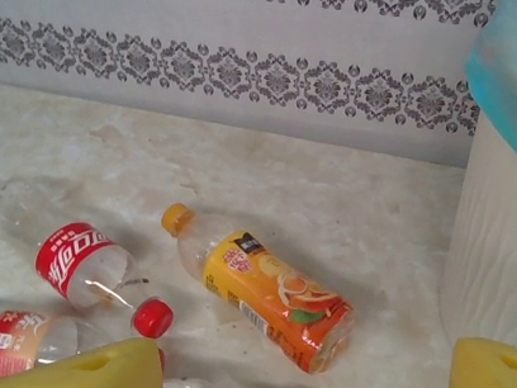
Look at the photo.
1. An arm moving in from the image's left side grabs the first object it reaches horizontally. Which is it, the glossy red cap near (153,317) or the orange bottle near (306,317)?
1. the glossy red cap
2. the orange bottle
1.
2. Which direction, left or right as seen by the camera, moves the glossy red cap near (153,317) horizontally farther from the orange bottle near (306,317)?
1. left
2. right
1.
